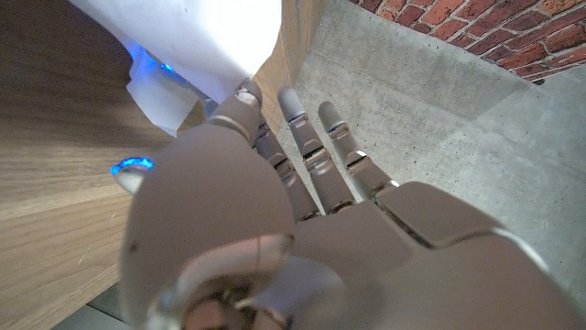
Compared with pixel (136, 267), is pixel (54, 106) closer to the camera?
No
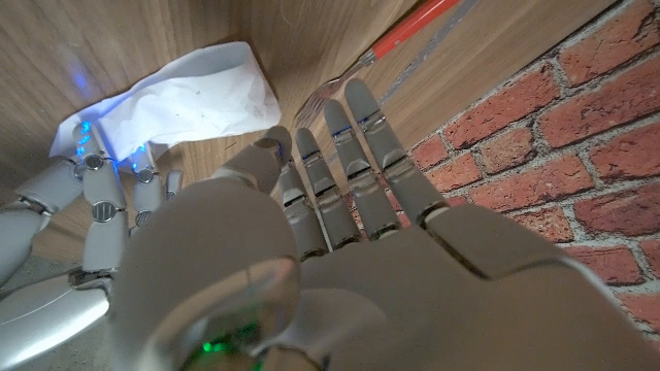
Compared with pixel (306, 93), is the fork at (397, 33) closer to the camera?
Yes
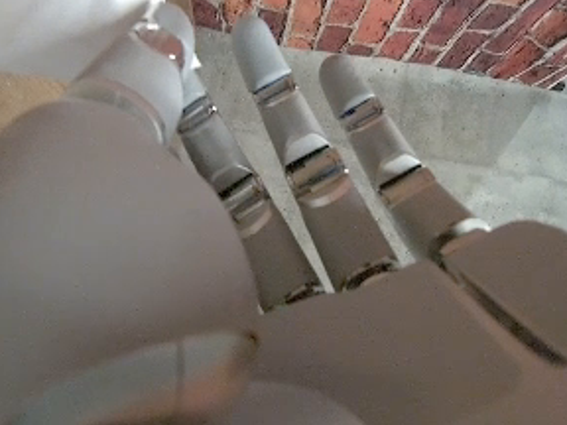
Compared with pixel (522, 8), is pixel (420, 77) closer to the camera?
No
